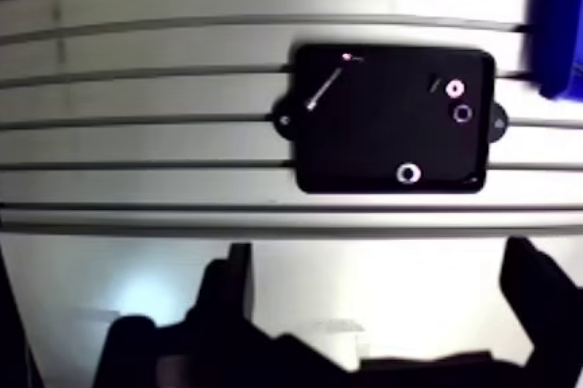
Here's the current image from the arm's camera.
Judging by the image, how wide do you think the tray is? -> 6.0 inches.
The blue bin — depth? -> 17.4 inches.
Give the depth of the bolt relative to the camera. -> 19.5 inches.
At what distance from the camera does the tray appear? -> 20.6 inches.
